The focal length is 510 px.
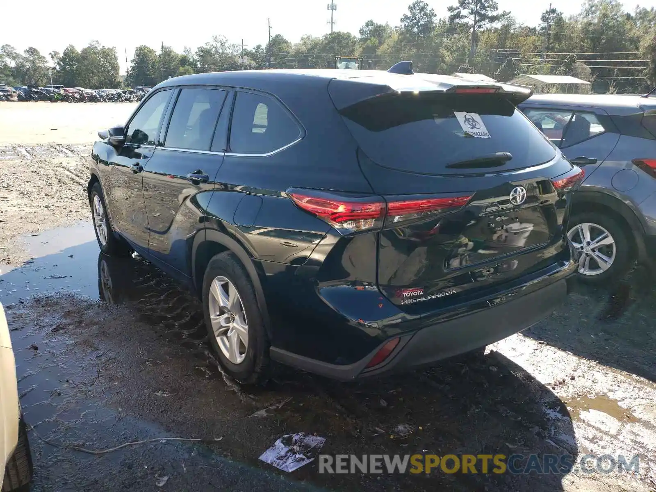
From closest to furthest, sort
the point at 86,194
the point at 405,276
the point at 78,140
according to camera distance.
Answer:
the point at 405,276 → the point at 86,194 → the point at 78,140

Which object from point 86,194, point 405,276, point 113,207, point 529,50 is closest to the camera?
point 405,276

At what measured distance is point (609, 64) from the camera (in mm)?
59344

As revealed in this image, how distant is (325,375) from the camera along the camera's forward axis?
2594mm

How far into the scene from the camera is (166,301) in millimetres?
4586

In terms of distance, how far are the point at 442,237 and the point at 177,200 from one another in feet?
6.57

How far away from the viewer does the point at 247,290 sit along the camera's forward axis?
9.39 ft

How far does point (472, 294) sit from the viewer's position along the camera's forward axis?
8.60 feet

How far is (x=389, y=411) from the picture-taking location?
9.82ft

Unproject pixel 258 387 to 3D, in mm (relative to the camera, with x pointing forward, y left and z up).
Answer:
(3160, 435, -882)

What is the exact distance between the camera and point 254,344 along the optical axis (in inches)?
114

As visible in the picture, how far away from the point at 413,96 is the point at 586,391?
2.17m

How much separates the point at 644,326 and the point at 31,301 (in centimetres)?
525

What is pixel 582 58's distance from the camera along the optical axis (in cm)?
6438

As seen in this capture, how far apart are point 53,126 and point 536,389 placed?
25.1 meters

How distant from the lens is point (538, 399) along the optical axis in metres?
3.11

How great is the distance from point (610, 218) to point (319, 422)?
136 inches

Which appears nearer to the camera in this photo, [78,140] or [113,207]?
[113,207]

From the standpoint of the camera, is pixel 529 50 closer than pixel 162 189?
No

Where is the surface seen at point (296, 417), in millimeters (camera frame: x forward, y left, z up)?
(2938, 182, -991)

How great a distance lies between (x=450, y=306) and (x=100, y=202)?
173 inches

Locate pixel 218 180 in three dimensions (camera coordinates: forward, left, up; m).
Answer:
(3.14, 0.68, 0.41)

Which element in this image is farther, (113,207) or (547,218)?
(113,207)
